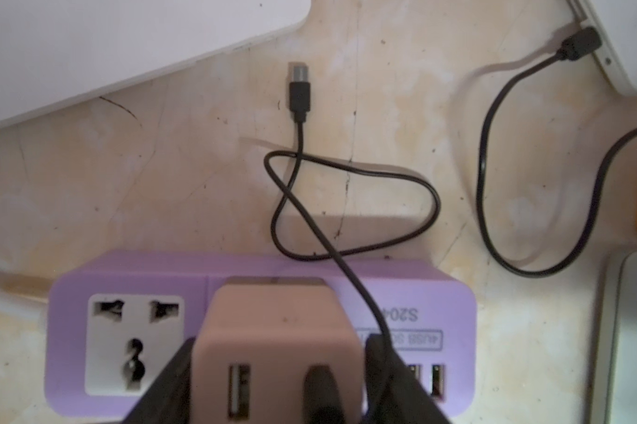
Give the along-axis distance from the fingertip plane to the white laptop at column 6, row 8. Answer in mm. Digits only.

77

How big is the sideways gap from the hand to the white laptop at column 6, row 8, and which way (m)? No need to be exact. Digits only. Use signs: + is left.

0.11

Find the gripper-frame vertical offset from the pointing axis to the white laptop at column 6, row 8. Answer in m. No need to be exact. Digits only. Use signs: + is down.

-0.09

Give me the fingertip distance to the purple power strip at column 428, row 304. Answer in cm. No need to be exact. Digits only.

6

